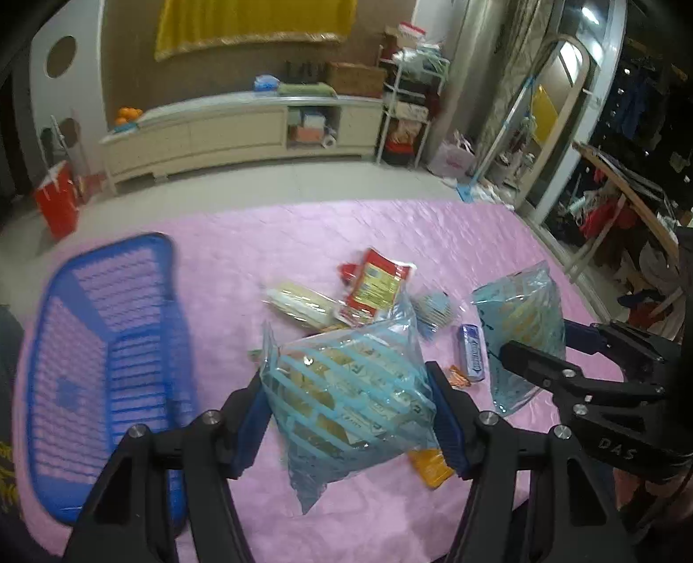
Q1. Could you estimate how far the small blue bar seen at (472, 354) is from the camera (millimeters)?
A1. approx. 315 mm

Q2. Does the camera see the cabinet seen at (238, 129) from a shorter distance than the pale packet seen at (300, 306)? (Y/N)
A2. N

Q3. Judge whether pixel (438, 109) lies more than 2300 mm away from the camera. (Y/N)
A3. N

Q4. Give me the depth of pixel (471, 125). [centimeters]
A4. approx. 156.3 cm

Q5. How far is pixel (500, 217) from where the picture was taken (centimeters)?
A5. approx. 60.4 cm

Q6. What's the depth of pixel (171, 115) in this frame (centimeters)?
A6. approx. 99.1 cm

